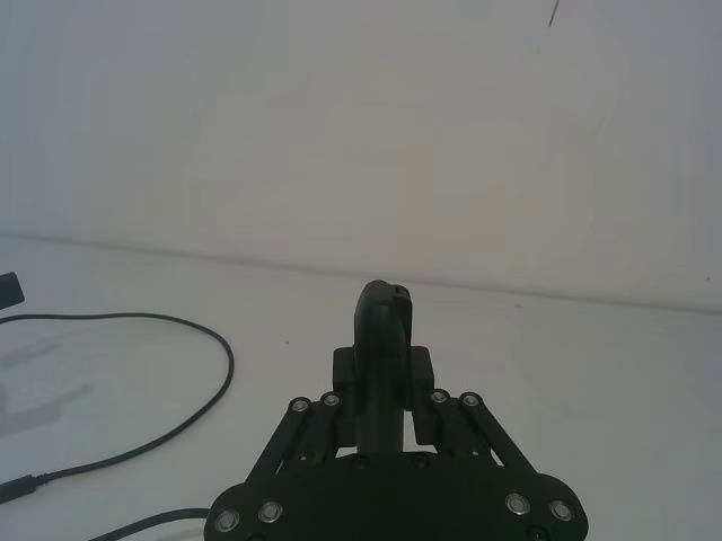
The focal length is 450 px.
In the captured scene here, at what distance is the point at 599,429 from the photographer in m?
0.347

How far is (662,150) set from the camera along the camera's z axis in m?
0.456

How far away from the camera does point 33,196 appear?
63.2cm

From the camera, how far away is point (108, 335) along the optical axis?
0.452 meters

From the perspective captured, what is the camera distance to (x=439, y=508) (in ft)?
0.321

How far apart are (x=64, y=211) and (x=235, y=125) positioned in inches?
12.10

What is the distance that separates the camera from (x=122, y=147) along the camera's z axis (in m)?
0.569

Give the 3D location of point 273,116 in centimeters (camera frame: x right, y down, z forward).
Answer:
(-10.2, -17.8, 51.5)

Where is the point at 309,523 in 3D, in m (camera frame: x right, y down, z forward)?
(-0.011, 0.055, 0.095)

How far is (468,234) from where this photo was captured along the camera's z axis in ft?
1.752

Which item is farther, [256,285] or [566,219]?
[256,285]

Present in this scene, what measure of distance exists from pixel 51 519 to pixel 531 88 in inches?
20.98

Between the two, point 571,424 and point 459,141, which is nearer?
point 571,424

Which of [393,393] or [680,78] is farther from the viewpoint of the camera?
[680,78]

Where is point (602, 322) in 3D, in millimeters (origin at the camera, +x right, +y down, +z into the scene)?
(266, 59, 486)

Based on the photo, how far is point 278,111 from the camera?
0.511 meters

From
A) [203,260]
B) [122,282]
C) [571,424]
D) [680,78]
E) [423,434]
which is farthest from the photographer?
[203,260]

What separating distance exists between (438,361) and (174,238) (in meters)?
0.408

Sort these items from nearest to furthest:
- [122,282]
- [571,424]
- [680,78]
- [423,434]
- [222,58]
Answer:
1. [423,434]
2. [571,424]
3. [680,78]
4. [222,58]
5. [122,282]

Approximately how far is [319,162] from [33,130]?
392mm

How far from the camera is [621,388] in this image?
1.280 ft

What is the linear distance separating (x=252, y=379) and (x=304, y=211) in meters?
0.239

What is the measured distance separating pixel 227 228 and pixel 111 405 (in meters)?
0.286
